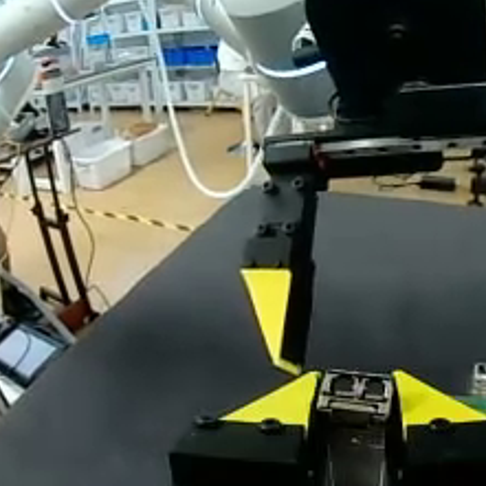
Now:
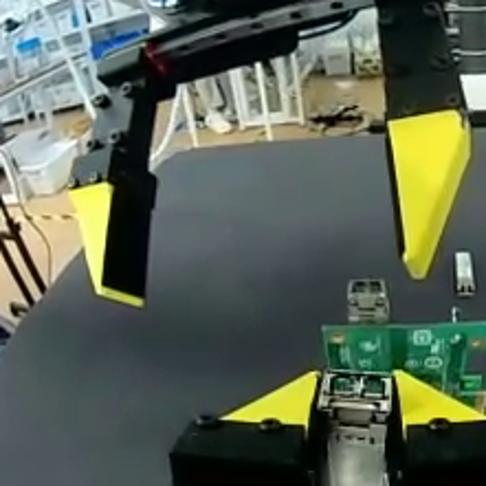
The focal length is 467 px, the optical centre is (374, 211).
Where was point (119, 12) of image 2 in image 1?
[190, 24]
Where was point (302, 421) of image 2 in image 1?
on the gripper
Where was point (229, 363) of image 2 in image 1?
hidden
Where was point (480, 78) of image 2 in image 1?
out of view
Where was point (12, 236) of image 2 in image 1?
[58, 224]
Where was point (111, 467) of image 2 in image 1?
hidden
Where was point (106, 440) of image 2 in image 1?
hidden
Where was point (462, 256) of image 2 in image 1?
out of view
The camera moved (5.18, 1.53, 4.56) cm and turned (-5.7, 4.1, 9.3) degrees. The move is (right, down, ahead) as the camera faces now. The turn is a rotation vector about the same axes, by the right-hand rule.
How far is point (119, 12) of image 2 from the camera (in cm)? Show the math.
Match in image 1: (190, 24)
Lens distortion: too large to triangulate
Depth ≈ 382.6 cm
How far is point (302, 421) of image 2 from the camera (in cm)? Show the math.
Match in image 1: it moves with the camera, so can't triangulate
Depth ≈ 8.6 cm
